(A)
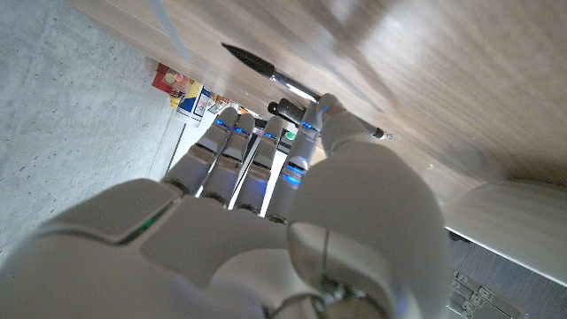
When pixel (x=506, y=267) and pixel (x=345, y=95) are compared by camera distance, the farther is pixel (x=506, y=267).
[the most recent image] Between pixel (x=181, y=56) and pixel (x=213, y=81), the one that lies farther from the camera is pixel (x=213, y=81).
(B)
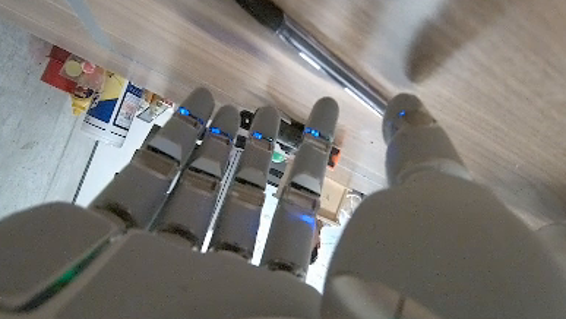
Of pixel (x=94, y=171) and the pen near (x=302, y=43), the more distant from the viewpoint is pixel (x=94, y=171).
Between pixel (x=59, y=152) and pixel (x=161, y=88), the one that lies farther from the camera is pixel (x=59, y=152).
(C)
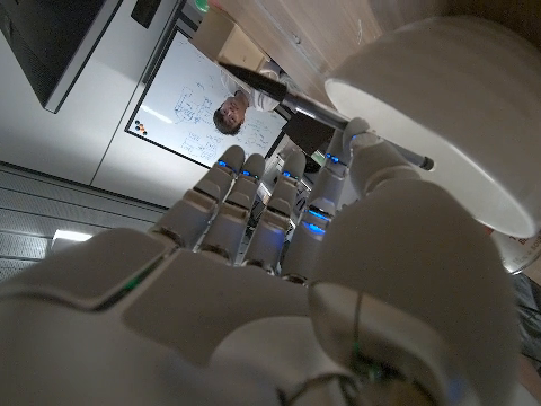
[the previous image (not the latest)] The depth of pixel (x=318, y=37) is 14.0 cm.
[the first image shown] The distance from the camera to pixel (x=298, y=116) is 27.0 cm.
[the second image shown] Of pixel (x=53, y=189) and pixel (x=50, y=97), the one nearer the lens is pixel (x=50, y=97).
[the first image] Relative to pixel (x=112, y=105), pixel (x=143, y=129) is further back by 36.8 cm.
